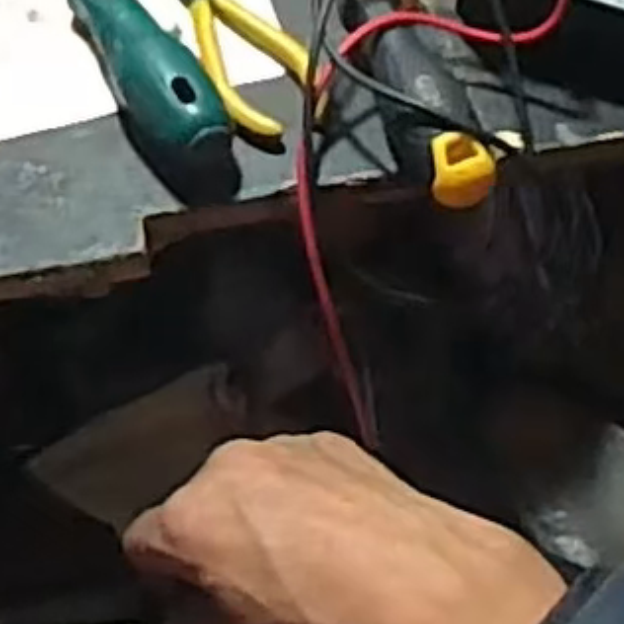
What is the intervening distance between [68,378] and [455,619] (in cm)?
22.1

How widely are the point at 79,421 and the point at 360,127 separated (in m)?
0.19

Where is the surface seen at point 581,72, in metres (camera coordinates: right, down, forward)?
(0.101, -0.090, 0.451)

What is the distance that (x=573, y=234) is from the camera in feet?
1.70

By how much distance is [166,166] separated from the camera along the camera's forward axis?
419mm

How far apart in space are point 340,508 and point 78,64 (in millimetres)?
187

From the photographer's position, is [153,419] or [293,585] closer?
[293,585]

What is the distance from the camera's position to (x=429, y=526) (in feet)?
1.34

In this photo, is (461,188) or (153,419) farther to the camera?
(153,419)

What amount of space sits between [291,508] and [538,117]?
0.541ft

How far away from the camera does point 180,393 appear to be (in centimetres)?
54.0

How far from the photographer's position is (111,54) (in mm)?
423

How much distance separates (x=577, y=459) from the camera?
528 mm

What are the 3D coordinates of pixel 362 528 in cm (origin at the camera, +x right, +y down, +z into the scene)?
(1.7, 7.3, 40.8)

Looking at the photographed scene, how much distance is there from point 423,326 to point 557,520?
10.2 centimetres

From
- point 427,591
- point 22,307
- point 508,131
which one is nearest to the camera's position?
point 427,591

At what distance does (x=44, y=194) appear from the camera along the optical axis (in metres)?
0.42

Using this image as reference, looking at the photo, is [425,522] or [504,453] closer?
[425,522]

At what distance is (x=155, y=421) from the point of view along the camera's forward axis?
1.743ft

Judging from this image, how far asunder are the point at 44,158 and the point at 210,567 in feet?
0.50

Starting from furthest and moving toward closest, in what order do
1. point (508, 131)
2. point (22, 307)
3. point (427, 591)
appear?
point (22, 307), point (508, 131), point (427, 591)

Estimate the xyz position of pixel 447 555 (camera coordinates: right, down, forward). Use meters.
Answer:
(0.044, 0.080, 0.397)

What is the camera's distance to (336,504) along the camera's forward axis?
0.42m
